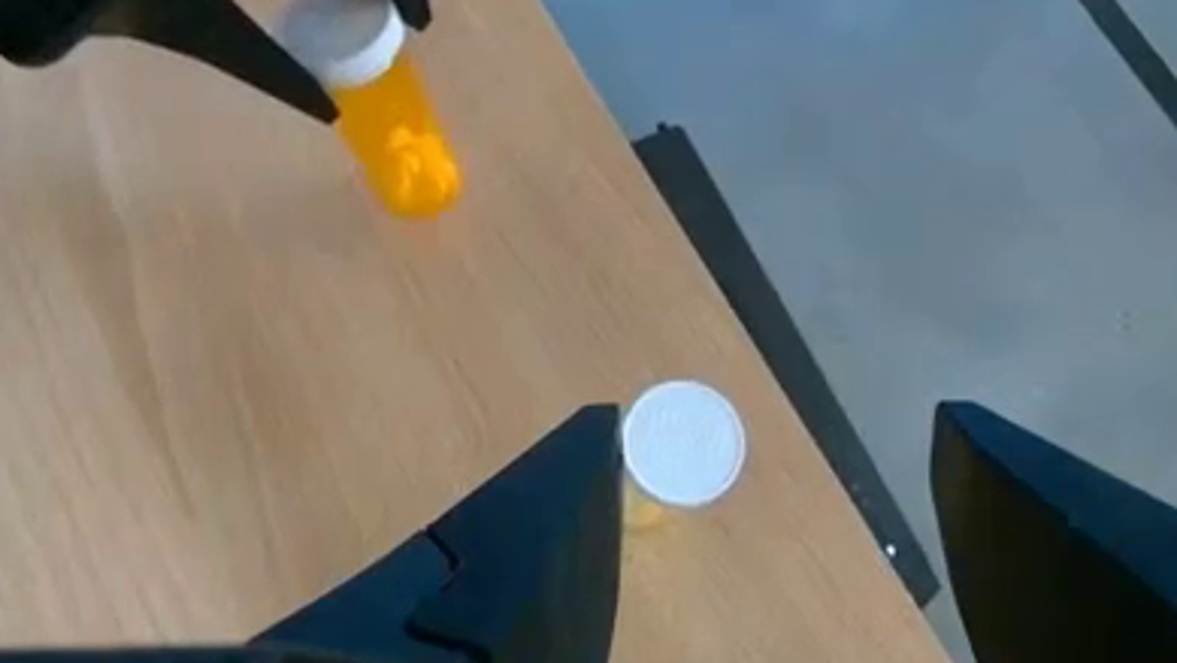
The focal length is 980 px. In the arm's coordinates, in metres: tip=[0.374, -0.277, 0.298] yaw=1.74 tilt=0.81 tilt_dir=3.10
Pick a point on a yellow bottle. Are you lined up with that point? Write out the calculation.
Yellow bottle: at (682, 449)
Spot straight below the gripper: (609, 597)
Gap right in the picture ≈ 0.006 m
Gap up in the picture ≈ 0.022 m
Picture right, in the arm's axes = (cos(yaw), sin(yaw)) = (cos(1.74), sin(1.74)) = (-0.168, 0.986)
Picture up, in the arm's axes = (-sin(yaw), cos(yaw)) = (-0.986, -0.168)
Move = gap right * picture right + gap up * picture up = 0.006 * (-0.168, 0.986) + 0.022 * (-0.986, -0.168) = (-0.023, 0.002) m
Target = tip + move = (0.374, -0.277) + (-0.023, 0.002) = (0.351, -0.275) m
Distance to move = sqrt((-0.023)^2 + 0.002^2) = 0.023 m
Lined up (within 0.02 m)? 0.023 >= 0.02, so no
